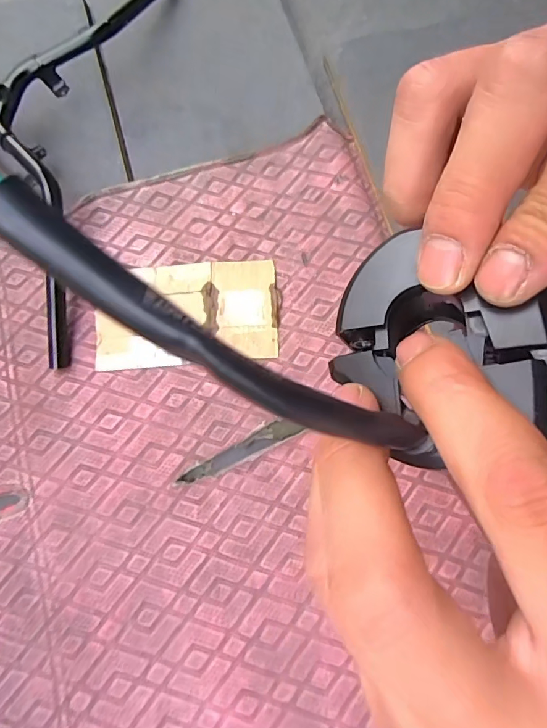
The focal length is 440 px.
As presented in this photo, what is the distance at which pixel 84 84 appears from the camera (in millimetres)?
642

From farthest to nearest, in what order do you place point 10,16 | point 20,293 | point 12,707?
1. point 10,16
2. point 20,293
3. point 12,707

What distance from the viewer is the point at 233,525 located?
1.700ft

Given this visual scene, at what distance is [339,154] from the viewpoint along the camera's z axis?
61.1 centimetres

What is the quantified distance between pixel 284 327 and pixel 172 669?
0.39 meters

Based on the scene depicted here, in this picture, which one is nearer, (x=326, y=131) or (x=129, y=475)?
(x=129, y=475)

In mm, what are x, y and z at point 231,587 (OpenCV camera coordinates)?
(-43, 239, 504)

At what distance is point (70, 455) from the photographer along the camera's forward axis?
55.5 cm

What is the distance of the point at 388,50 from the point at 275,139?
23.0 centimetres

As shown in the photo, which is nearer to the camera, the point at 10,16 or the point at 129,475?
the point at 129,475

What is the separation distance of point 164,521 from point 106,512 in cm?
6.8

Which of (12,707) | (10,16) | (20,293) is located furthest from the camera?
(10,16)

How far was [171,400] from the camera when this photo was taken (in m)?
0.56

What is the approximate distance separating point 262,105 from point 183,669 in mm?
724

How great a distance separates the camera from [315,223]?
0.59 m

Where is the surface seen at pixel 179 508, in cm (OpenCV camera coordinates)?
(-10.4, 16.1, 52.9)

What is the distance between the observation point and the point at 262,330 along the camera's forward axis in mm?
567

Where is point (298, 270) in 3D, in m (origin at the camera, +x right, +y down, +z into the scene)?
(0.035, -0.127, 0.585)

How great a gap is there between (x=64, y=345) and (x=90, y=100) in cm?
37.0

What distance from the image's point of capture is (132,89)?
652mm

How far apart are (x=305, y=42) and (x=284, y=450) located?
0.63 m

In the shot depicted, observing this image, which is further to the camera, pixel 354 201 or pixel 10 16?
pixel 10 16

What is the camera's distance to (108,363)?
0.57 meters
